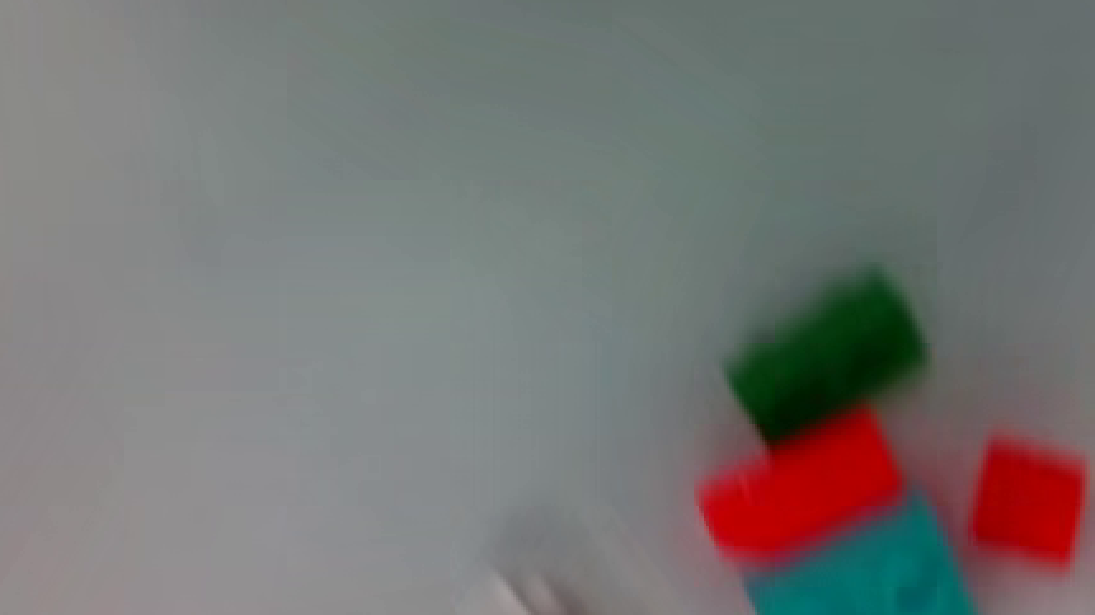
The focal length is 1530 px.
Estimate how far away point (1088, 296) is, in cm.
27.2
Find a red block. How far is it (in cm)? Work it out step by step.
Location: (1032, 489)
Opposite edges: (1017, 551), (1043, 448)
Span in the image = √((1043 - 1017)² + (551 - 448)²) = 106 px
Real span ≈ 1.8 cm
Depth = focal length × real span / span in the image = 1530 × 1.8 / 106 = 26.0 cm
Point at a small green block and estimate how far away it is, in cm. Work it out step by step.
Location: (852, 344)
Opposite edges: (742, 400), (910, 311)
Span in the image = √((910 - 742)² + (400 - 311)²) = 190 px
Real span ≈ 3.3 cm
Depth = focal length × real span / span in the image = 1530 × 3.3 / 190 = 26.6 cm
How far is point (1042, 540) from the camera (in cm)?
25.4
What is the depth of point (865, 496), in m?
0.251
